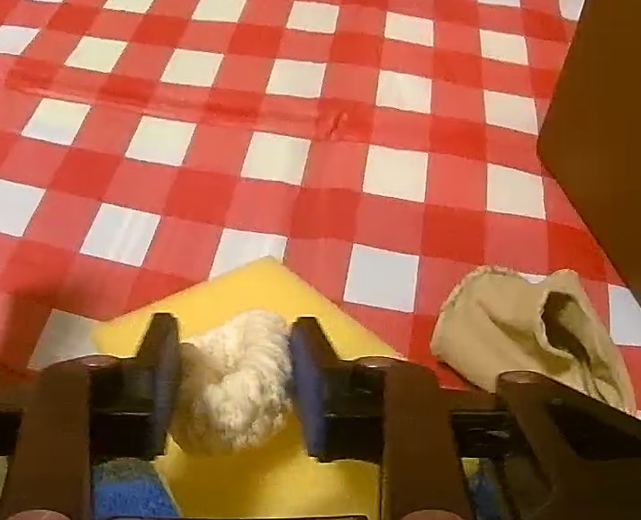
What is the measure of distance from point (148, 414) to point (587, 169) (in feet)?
0.758

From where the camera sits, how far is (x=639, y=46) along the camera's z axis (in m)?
0.215

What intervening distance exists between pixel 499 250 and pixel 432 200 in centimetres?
3.6

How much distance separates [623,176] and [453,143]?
0.084 metres

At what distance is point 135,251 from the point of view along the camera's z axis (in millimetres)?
261

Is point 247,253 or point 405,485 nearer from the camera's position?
point 405,485

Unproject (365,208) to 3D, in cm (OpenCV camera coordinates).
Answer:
(1.9, -2.1, 27.9)

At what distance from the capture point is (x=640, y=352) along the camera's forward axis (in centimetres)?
24.5

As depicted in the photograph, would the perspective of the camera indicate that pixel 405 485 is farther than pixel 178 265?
No

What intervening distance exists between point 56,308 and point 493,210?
0.600 ft

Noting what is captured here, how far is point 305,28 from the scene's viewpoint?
1.144 feet

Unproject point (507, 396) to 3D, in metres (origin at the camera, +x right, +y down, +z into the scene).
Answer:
(0.026, 0.019, 0.091)

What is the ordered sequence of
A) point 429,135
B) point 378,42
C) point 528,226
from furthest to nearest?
1. point 378,42
2. point 429,135
3. point 528,226

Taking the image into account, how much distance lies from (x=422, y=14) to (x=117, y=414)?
32.8 centimetres

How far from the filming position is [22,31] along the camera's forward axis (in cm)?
33.6

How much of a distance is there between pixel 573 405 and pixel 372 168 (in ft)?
0.703

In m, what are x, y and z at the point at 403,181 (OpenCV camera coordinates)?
(0.036, -0.033, 0.289)

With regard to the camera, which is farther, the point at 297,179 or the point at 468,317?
the point at 297,179

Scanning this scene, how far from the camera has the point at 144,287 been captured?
0.251m

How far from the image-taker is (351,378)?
0.102 m

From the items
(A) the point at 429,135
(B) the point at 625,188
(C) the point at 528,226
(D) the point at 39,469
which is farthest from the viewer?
(A) the point at 429,135

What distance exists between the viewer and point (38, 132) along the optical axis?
293 millimetres

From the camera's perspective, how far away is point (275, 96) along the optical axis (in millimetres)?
316
